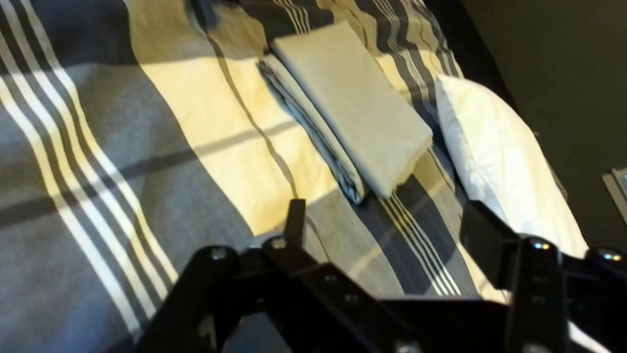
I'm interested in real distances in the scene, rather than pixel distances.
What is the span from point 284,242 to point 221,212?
0.494 feet

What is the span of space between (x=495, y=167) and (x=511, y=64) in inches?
84.93

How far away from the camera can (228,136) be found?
29.8 centimetres

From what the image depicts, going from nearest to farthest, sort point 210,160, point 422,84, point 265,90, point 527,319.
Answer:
point 527,319 < point 210,160 < point 265,90 < point 422,84

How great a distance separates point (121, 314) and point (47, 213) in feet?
0.212

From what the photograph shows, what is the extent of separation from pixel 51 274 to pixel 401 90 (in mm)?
576

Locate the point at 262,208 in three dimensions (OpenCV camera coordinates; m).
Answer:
(-0.042, 0.024, 0.288)

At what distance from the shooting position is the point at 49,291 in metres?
0.171

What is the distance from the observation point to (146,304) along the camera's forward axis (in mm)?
197

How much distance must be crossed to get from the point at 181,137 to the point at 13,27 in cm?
11.2

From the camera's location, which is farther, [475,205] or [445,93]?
[445,93]

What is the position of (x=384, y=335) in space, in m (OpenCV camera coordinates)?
(0.014, 0.032, 0.073)

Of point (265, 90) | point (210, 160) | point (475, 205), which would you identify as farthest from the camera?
point (265, 90)

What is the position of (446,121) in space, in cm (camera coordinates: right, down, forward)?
(21.3, -9.2, 58.5)

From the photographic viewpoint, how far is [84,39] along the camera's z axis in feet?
0.788

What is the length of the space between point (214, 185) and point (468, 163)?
0.456 meters

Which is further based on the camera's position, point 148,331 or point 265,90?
point 265,90

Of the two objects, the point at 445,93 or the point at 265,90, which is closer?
the point at 265,90

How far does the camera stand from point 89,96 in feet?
0.747

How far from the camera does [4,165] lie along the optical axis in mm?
180

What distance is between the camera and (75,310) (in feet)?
0.575

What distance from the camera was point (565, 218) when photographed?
0.702 metres

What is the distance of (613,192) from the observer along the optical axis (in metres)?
2.163
